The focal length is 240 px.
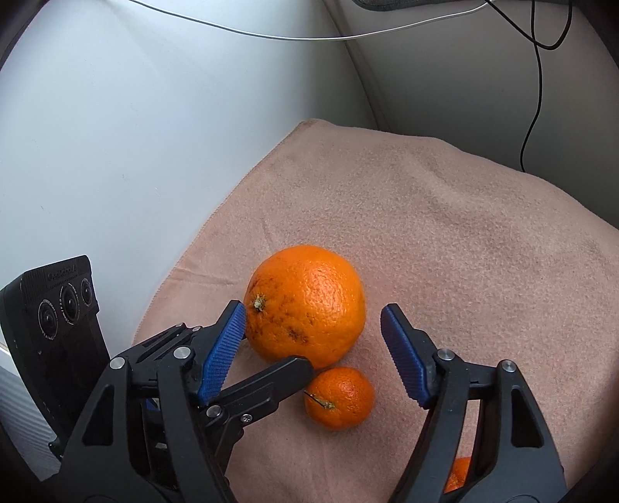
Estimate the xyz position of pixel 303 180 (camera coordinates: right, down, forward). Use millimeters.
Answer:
(-7, -59, 216)

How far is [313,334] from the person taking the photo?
0.10m

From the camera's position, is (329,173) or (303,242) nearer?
(303,242)

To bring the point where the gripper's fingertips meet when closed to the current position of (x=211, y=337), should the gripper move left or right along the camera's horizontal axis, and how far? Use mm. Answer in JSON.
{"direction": "left", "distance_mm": 39}

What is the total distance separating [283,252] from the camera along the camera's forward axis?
124mm

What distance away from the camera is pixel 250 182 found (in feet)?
0.82

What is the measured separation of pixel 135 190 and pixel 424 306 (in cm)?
25.2

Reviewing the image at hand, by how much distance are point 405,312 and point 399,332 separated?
0.140ft

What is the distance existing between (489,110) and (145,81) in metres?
0.38

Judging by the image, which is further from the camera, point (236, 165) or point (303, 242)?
point (236, 165)

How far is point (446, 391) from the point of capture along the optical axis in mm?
52

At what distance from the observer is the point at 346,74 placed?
29.2cm

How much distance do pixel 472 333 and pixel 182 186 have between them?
26.7cm

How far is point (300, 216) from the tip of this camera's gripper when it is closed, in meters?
0.09

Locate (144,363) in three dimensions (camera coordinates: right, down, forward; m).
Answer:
(-0.064, 0.046, 0.066)

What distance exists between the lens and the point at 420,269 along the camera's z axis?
13.2cm

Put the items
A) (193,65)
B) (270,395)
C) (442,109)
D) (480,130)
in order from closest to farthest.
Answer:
(270,395) < (193,65) < (480,130) < (442,109)

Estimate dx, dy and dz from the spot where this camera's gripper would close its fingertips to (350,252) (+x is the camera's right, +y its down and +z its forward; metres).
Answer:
(0.026, -0.031, 0.030)

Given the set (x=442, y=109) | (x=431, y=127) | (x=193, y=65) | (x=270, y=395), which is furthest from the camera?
(x=431, y=127)

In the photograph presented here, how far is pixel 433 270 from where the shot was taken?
5.04 inches

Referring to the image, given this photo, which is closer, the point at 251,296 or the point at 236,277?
the point at 251,296

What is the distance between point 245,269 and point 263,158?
14.3cm

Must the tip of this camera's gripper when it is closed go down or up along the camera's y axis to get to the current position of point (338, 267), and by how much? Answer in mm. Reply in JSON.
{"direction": "up", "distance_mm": 25}

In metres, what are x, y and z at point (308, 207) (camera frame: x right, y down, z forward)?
(-0.002, -0.030, 0.196)

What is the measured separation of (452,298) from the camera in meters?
0.12

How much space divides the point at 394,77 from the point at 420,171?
214mm

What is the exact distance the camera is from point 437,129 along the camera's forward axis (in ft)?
0.96
